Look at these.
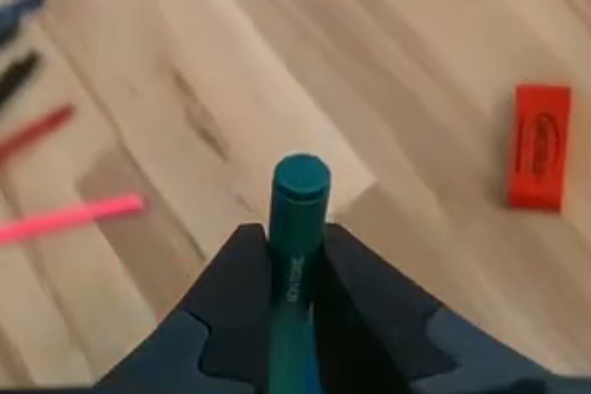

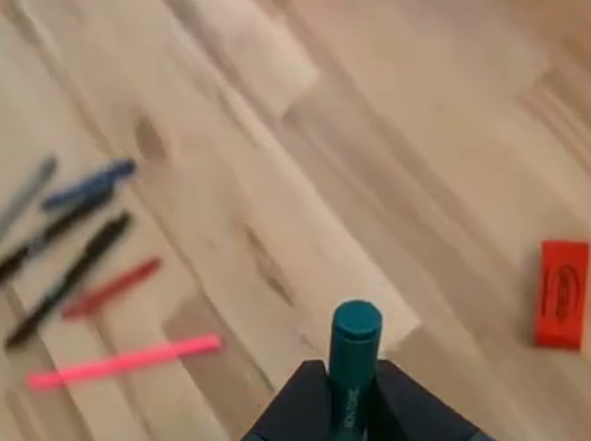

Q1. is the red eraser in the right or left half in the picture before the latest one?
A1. Right.

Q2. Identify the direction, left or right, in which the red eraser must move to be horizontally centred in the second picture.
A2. Left.

